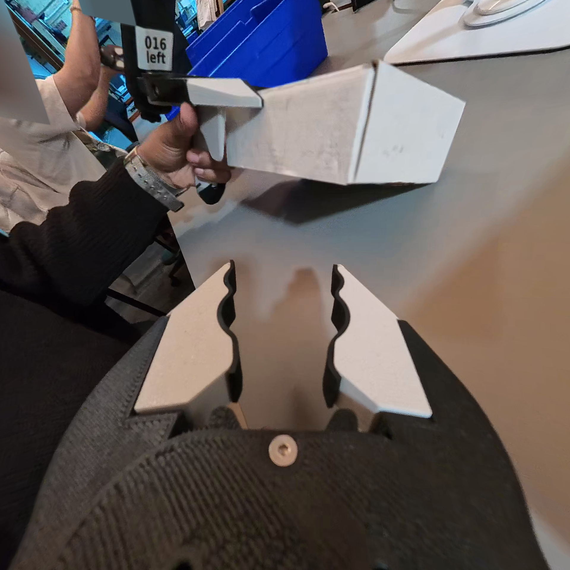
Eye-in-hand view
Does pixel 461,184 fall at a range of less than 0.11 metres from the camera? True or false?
False

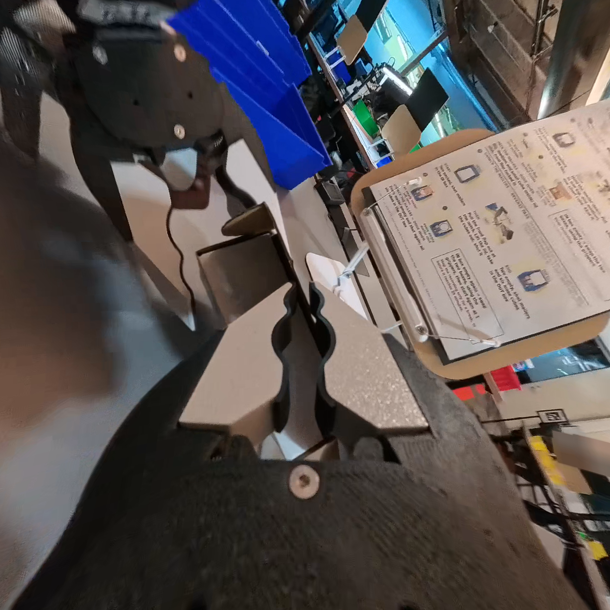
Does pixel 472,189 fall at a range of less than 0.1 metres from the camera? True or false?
False

